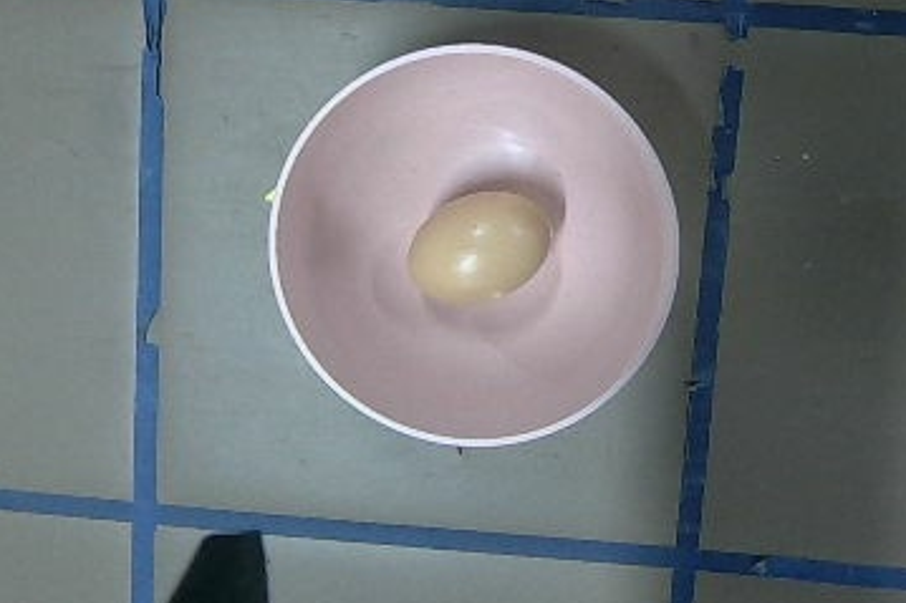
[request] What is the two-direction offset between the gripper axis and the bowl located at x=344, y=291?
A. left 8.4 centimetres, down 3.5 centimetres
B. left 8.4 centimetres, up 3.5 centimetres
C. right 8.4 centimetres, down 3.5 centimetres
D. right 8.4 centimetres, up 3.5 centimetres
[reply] A.
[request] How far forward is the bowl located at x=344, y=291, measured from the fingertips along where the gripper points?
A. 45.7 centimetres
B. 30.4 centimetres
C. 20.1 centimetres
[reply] B.
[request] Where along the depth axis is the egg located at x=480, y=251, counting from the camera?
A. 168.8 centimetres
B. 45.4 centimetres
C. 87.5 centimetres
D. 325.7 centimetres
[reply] B.
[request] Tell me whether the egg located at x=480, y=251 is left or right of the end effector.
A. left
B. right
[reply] A.
